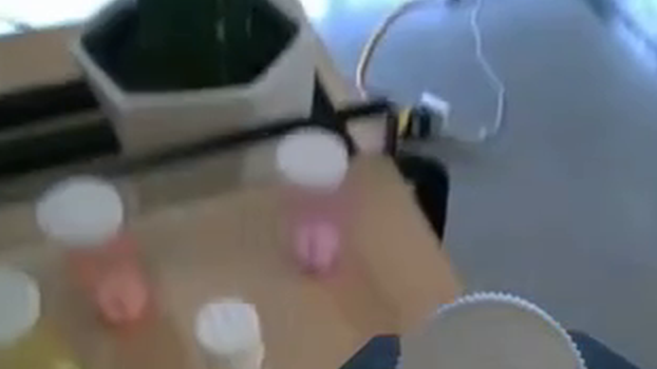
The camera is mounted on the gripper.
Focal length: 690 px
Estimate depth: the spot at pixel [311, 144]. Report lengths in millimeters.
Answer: Close to 264 mm.
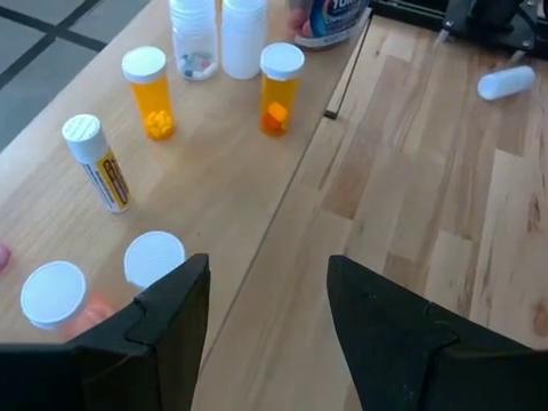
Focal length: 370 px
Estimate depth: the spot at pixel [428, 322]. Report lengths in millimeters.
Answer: Close to 69 mm.
